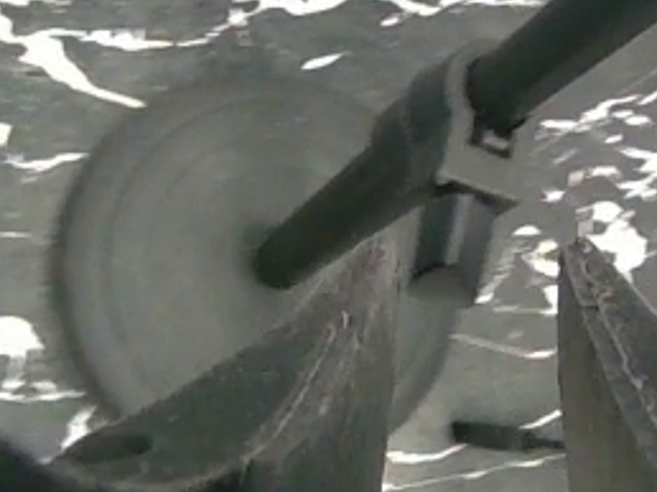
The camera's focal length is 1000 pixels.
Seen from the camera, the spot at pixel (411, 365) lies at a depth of 303 mm.
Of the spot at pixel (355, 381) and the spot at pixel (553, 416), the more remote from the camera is the spot at pixel (553, 416).
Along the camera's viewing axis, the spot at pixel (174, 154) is 293 mm out.
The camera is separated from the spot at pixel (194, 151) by 294 mm.
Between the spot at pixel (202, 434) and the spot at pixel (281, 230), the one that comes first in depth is the spot at pixel (202, 434).
